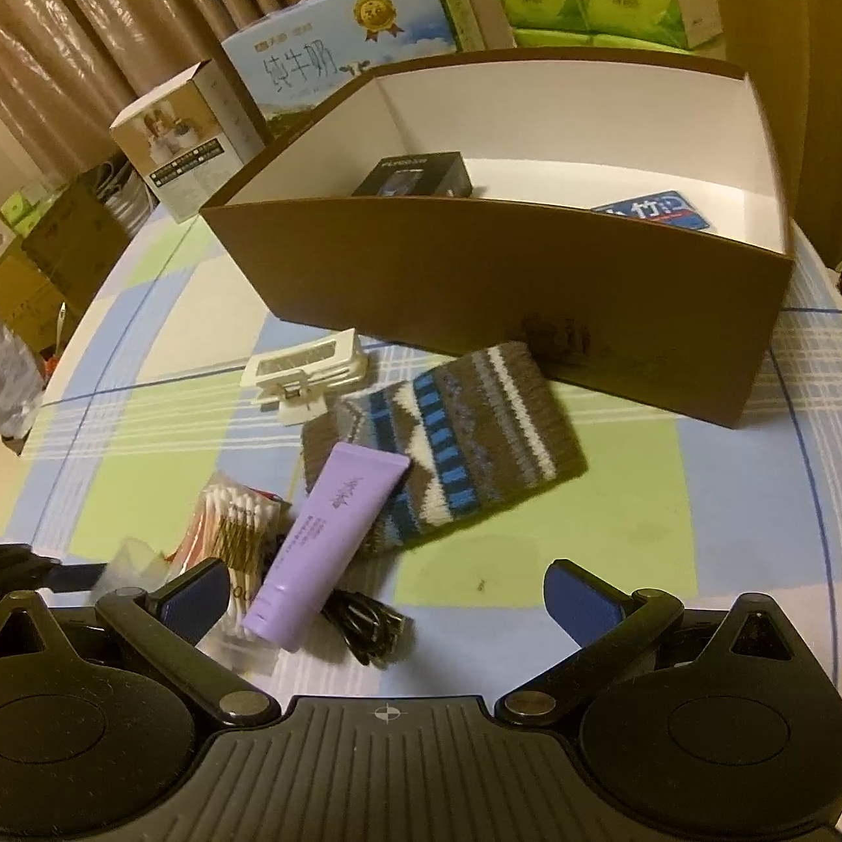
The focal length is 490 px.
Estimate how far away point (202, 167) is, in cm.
52.3
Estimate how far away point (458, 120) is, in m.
0.379
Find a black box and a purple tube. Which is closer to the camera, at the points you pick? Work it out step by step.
Black box: at (440, 174), depth ≈ 33.9 cm
Purple tube: at (356, 482), depth ≈ 23.8 cm
Comparison: 23.8 < 33.9
Closer: purple tube
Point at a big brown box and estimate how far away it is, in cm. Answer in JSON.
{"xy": [632, 308], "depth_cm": 18.7}
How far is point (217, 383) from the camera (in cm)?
37.4
